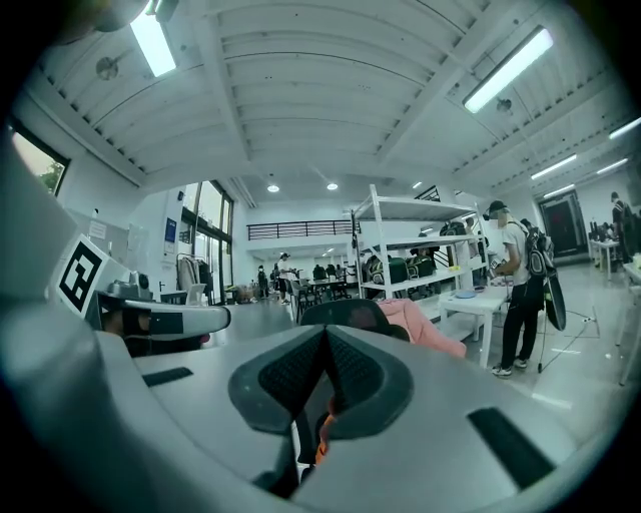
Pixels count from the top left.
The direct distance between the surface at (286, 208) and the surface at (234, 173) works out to 481 centimetres.
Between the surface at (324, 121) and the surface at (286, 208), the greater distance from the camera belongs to the surface at (286, 208).
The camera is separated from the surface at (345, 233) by 685 centimetres.
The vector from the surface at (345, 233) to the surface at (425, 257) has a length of 535 centimetres.
